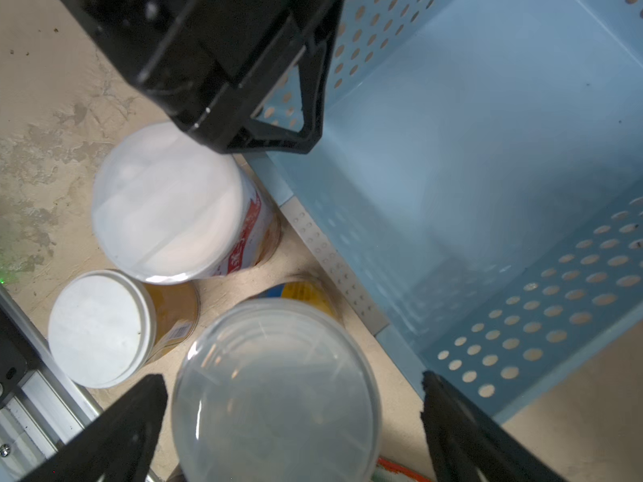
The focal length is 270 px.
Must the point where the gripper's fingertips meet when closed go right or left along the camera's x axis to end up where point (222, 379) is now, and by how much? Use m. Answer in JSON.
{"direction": "left", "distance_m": 0.021}

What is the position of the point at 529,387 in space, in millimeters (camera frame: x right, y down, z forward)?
(99, 66, 143)

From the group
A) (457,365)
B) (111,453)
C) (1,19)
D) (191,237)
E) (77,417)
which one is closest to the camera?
(111,453)

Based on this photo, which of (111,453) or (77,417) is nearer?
(111,453)

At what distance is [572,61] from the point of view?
24.1 centimetres

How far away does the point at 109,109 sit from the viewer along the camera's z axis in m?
0.23

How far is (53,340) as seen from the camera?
0.490 ft

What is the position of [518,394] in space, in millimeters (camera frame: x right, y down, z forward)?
(95, 70, 144)

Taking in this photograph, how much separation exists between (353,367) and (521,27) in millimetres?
297

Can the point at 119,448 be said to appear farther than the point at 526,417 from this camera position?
No

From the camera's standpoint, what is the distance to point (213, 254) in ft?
0.36

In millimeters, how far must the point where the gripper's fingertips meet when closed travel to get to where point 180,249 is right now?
69

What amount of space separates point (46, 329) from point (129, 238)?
22.3 centimetres

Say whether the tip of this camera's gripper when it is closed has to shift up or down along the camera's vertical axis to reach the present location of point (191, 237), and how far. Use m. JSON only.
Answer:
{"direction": "up", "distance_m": 0.051}

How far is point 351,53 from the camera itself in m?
0.20

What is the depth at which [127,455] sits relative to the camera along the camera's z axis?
0.07 m

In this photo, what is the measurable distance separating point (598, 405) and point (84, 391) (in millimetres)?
417

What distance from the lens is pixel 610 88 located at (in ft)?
0.79

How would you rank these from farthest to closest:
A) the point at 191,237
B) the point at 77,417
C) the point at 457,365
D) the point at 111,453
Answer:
the point at 77,417, the point at 457,365, the point at 191,237, the point at 111,453

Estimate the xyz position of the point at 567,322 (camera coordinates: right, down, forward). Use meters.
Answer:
(0.132, 0.041, 0.163)

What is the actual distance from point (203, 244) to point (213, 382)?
5.0cm

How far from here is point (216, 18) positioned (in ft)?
0.21

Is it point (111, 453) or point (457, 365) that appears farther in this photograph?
point (457, 365)

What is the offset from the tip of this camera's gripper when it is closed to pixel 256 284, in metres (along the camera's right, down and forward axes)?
(-0.047, -0.015, 0.133)

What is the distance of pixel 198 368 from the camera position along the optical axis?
8.3cm

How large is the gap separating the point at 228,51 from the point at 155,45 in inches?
0.74

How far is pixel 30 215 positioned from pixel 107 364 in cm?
19.2
